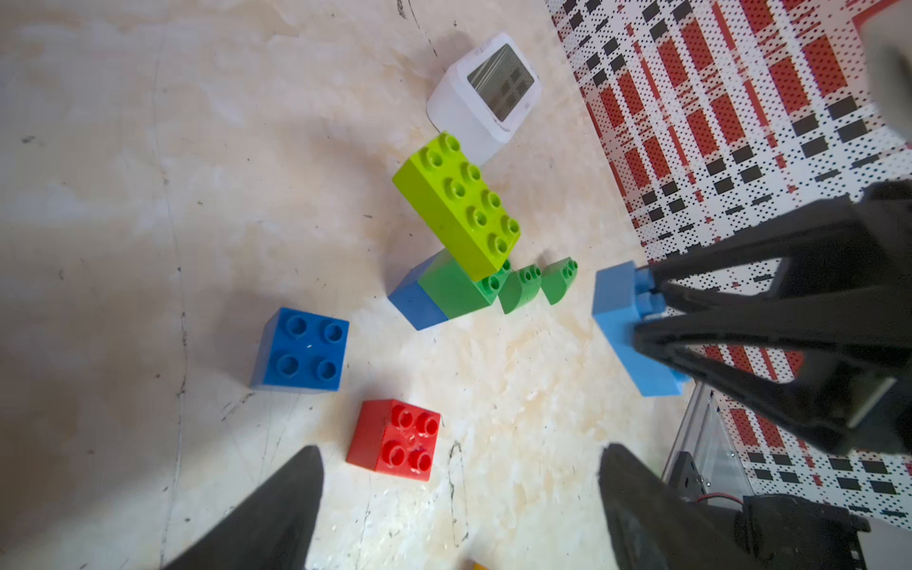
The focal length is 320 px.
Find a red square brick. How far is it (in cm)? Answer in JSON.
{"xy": [395, 440], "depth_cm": 16.0}
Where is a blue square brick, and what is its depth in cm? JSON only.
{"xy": [300, 350], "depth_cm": 14.2}
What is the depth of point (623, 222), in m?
0.526
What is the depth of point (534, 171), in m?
0.392
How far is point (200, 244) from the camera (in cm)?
16.2
